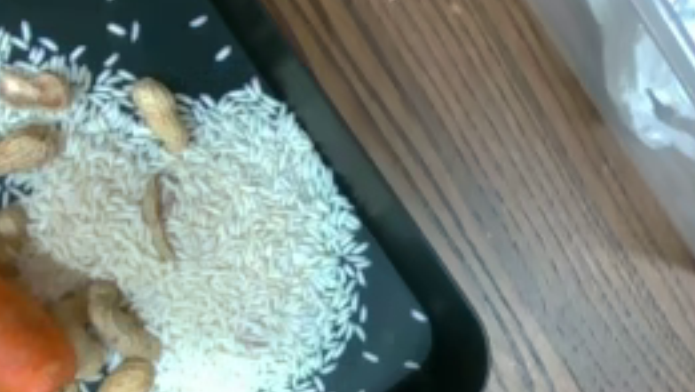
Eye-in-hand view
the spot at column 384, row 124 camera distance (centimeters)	30
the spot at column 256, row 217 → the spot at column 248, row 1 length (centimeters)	7
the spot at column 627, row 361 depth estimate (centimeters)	31
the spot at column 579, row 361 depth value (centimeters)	31
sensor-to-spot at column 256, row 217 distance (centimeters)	29
